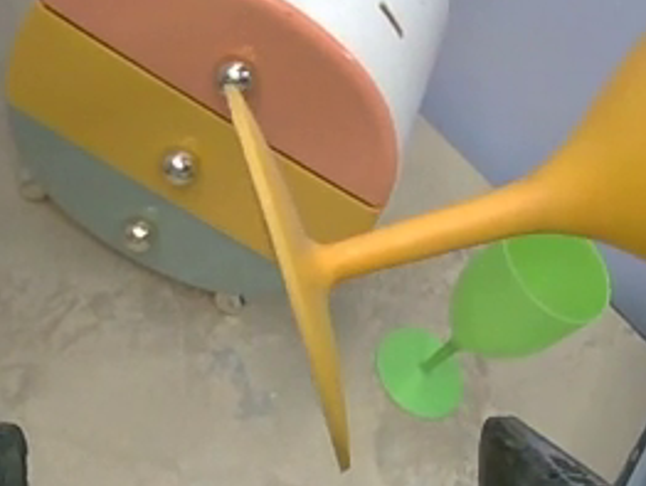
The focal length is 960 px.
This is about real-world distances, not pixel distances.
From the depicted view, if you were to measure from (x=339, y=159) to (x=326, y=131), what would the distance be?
0.063 ft

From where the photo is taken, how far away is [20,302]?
60.8 centimetres

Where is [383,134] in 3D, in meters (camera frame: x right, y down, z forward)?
(0.032, -0.057, 0.512)

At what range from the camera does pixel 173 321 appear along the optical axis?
0.65 meters

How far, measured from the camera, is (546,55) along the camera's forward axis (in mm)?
835

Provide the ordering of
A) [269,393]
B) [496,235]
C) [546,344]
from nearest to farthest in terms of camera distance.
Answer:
[496,235]
[546,344]
[269,393]

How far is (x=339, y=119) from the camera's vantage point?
0.51 metres

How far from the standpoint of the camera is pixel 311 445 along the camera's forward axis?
0.65 m

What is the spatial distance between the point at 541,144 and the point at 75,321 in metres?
0.47

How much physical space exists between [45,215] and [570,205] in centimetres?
52.4

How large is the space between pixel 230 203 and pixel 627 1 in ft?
1.31

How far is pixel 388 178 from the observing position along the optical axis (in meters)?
0.53

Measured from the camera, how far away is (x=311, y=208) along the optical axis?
0.55 m

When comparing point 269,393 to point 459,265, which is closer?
point 269,393

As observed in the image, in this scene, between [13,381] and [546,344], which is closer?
[13,381]

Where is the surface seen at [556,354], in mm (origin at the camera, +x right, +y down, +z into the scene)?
(197, 94, 814)

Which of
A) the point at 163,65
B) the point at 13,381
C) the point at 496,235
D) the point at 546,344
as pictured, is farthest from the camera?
the point at 546,344

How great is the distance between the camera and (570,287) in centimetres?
64.3

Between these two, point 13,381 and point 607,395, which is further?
point 607,395

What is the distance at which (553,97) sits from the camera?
2.791 ft

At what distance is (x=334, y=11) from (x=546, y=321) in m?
0.23

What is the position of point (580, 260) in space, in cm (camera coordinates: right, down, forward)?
(17.1, 1.2, 64.2)

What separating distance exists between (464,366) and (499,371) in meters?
0.03
